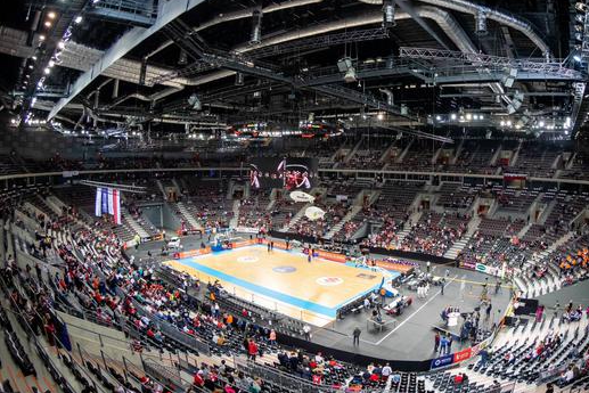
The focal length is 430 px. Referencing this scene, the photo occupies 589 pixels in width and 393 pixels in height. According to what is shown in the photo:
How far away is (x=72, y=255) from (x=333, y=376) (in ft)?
54.5

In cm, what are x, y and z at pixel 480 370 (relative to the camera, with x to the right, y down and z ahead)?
(738, 691, 1668)

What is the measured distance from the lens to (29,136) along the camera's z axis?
44.0 metres

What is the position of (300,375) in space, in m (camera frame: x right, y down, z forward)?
(0.26, 6.80, 16.64)

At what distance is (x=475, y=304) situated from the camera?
2549cm

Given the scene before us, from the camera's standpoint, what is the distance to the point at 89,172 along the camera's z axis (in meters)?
47.3

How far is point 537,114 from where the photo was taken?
1020 inches

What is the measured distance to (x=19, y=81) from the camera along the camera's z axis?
23.2 m

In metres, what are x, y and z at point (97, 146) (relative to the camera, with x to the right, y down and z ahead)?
(-22.96, -5.96, 52.28)

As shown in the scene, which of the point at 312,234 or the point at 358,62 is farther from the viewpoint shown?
the point at 312,234

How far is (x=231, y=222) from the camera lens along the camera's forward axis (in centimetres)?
5195

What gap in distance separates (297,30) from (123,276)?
667 inches

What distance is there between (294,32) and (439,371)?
1612 centimetres

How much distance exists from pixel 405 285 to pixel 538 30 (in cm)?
1896

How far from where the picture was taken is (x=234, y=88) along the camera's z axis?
28.1 metres

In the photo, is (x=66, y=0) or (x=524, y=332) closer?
(x=66, y=0)

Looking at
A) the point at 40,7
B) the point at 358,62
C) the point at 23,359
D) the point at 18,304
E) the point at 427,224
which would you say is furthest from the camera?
the point at 427,224

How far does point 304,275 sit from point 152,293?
1310cm

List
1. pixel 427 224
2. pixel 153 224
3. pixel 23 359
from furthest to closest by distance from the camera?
pixel 153 224
pixel 427 224
pixel 23 359

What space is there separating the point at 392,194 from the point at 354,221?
5.85 m

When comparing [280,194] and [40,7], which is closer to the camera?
[40,7]

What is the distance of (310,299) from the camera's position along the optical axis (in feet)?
92.1

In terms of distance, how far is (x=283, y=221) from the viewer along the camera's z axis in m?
49.8
